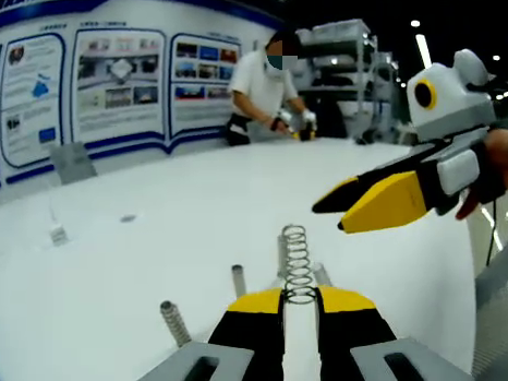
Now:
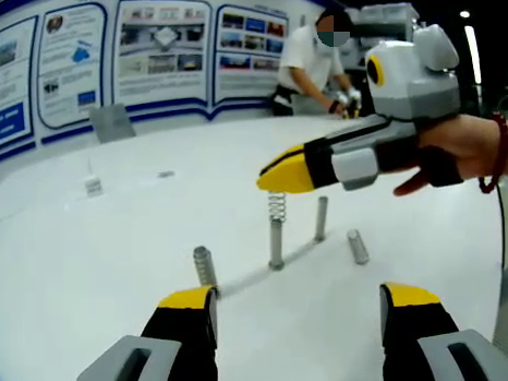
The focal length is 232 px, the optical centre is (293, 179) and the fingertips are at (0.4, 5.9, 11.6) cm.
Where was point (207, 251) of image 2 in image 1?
[173, 305]
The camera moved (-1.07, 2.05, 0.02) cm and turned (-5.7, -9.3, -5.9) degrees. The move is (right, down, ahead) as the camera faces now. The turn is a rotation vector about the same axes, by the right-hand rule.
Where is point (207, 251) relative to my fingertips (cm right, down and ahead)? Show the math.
In image 1: (173, 305)
Lens distortion: too large to triangulate
Depth ≈ 17.4 cm
Right of the camera ≈ -7.1 cm
Down from the camera ≈ 5.9 cm
Offset = (right, down, depth) - fingertips = (-7.1, 5.9, 17.4) - (0.4, 5.9, 11.6) = (-7.5, 0.0, 5.8) cm
Between the fingers? no
